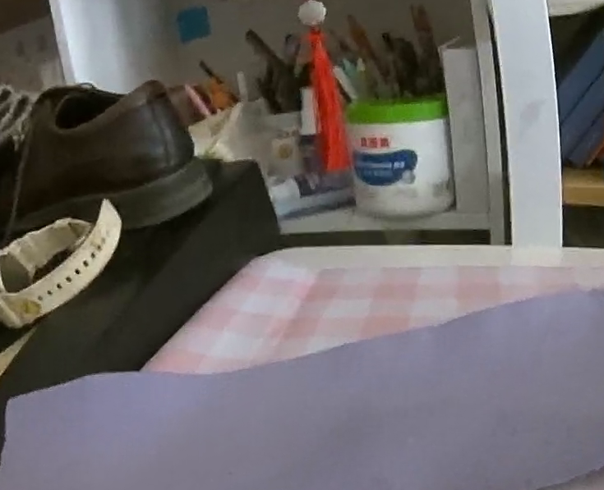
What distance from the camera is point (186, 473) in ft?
0.737

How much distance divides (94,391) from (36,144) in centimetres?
24.2

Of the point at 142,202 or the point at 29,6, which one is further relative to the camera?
the point at 29,6

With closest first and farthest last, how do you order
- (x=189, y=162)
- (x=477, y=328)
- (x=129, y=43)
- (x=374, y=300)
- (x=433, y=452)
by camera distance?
(x=433, y=452) < (x=477, y=328) < (x=374, y=300) < (x=189, y=162) < (x=129, y=43)

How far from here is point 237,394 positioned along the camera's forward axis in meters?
0.278

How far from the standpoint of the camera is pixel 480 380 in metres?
0.258

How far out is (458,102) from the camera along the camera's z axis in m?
0.507

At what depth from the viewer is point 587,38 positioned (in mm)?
470

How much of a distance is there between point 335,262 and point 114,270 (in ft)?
0.549

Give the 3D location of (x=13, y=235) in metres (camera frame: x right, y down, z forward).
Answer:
(-0.222, -0.015, 0.441)

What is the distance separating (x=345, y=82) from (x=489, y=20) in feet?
0.633

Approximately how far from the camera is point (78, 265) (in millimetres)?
341

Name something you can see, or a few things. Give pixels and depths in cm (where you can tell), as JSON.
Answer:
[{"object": "black box", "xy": [160, 277], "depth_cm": 36.1}, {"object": "white tub", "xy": [403, 154], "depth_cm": 51.7}, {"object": "brown shoe", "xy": [103, 154], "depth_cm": 40.1}, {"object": "cream strap", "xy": [49, 270]}]

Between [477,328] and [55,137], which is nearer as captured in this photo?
[477,328]

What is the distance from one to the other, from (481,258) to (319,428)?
231 mm

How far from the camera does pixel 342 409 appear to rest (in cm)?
25.5

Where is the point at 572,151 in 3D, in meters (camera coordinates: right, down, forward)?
(0.234, -0.091, 0.498)

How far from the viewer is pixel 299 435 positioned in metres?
0.243
